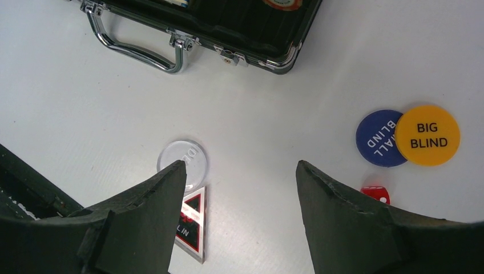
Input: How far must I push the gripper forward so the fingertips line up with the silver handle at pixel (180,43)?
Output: 11.7 centimeters
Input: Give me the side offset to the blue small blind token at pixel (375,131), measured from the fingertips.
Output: right by 11.2 centimeters
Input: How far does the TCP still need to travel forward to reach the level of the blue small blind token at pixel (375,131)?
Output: 5.1 centimeters
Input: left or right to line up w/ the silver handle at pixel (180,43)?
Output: left
